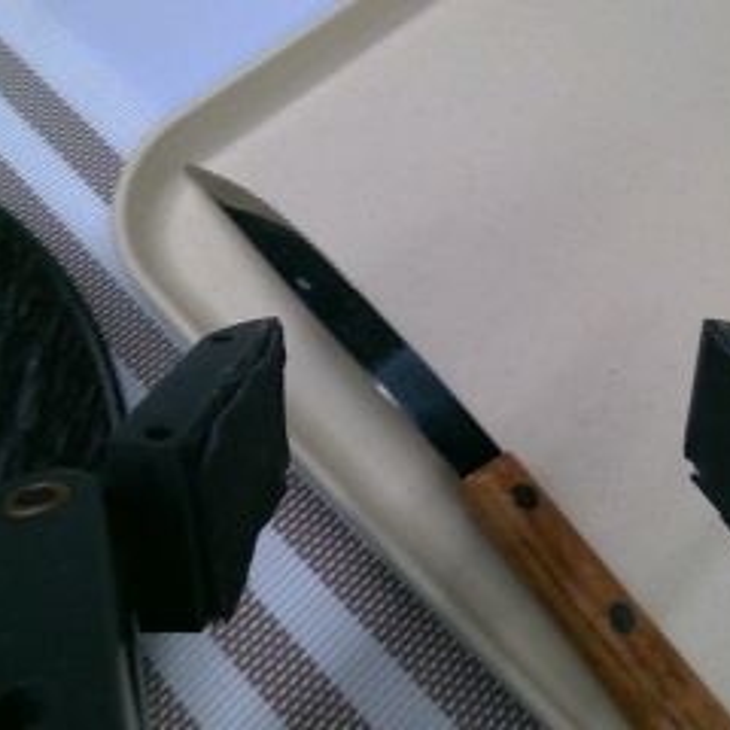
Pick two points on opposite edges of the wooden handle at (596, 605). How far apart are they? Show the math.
True size ≈ 1.4 cm
Opposite edges: (566, 631), (622, 584)
Size in pixels = √((622 − 566)² + (631 − 584)²) = 73 px
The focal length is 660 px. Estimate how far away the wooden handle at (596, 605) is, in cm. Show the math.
Distance from the camera = focal length × true size / size in pixels = 660 × 1.4 / 73 = 12.7 cm
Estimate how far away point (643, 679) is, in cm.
11.6
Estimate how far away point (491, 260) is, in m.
0.161
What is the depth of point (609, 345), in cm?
15.3
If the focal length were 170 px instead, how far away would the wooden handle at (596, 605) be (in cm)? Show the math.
Distance from the camera = focal length × true size / size in pixels = 170 × 1.4 / 73 = 3.3 cm
